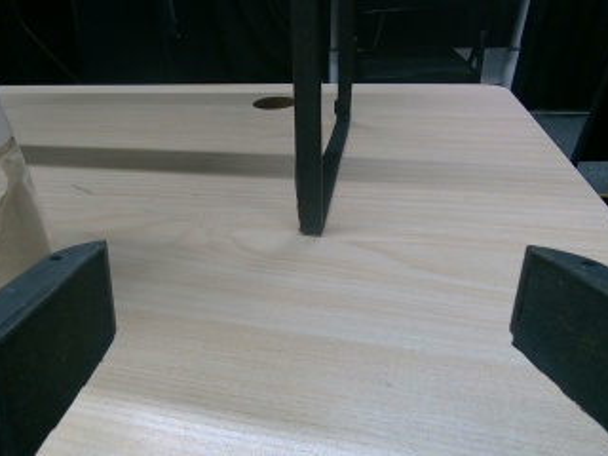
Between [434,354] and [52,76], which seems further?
[52,76]

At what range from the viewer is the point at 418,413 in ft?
0.543

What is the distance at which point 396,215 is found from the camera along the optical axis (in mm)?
290

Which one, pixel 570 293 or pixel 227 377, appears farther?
pixel 227 377

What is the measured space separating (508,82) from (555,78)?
355 mm

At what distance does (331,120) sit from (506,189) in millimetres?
201

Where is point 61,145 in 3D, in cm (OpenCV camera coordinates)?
(-25.5, -8.7, 41.4)

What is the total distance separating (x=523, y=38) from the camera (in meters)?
1.889

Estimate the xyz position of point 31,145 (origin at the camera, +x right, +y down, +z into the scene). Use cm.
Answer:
(-29.0, -8.8, 41.6)

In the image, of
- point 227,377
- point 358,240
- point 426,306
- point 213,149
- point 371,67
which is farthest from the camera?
point 371,67

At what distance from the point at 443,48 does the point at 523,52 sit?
50.6 centimetres

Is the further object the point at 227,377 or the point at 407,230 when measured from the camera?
the point at 407,230

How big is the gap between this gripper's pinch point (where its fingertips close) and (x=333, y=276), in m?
0.126

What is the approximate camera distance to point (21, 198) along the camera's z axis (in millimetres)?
169

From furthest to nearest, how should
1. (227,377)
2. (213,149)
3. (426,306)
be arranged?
(213,149), (426,306), (227,377)

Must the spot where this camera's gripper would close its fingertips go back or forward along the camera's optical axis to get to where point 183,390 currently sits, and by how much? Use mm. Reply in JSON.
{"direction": "forward", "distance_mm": 58}

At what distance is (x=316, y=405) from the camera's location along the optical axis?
0.549 feet

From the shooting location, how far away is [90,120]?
0.485m

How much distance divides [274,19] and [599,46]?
147.3 centimetres

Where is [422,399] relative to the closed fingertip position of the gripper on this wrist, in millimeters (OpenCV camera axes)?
(48, 61, 58)

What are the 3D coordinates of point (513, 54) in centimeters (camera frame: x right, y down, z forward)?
(85.2, -70.9, 174.6)

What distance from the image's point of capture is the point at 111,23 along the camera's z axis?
5.297 ft

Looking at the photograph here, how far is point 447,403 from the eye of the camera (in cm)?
17.0

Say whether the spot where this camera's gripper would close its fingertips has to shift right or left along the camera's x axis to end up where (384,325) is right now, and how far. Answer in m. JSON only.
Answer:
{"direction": "right", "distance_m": 0.039}

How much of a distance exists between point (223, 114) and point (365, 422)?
0.410 meters

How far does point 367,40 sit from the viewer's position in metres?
1.643

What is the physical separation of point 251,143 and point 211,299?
0.226 metres
